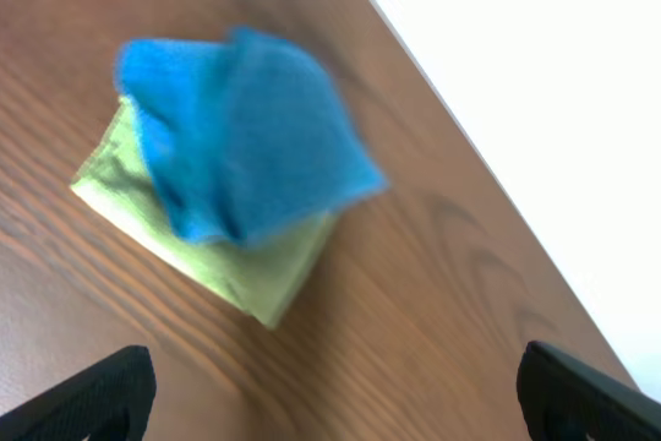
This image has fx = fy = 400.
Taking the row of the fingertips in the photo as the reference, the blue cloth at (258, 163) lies above it.
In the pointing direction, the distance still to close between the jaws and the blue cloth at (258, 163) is 7.9in.
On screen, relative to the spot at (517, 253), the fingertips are lower.
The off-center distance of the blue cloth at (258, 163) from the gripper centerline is 1.9in left.
